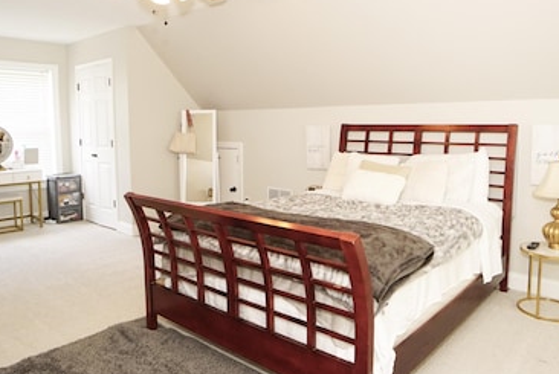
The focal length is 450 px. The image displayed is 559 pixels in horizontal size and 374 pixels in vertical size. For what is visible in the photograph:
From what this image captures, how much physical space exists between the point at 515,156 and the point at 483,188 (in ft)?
1.24

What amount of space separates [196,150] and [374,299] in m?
4.14

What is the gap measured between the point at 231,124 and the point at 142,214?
3.19 m

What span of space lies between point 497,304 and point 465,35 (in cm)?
200

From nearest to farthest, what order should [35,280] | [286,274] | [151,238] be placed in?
1. [286,274]
2. [151,238]
3. [35,280]

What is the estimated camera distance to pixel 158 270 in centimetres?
298

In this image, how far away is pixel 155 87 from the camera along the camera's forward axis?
5.61m

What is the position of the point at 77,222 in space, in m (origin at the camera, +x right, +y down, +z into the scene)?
(-2.73, 0.46, 6.40)

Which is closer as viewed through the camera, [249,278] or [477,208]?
[249,278]

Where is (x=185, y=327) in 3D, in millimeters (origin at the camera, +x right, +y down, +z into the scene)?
(-558, 839, 2838)

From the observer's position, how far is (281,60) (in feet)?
14.5

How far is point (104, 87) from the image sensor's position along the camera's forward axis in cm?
579

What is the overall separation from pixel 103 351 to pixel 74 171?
14.7 ft

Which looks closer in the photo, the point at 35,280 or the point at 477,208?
the point at 477,208

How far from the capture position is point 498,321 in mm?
3066

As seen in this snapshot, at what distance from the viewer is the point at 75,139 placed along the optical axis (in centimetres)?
651

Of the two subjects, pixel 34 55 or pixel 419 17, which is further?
pixel 34 55

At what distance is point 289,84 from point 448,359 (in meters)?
3.08

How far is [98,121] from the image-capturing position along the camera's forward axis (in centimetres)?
597

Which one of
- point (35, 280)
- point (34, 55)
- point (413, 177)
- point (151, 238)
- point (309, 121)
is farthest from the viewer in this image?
point (34, 55)

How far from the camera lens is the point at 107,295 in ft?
12.2

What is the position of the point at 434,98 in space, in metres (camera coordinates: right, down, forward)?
(1.37, -0.79, 3.88)

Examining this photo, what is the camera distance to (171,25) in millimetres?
4809
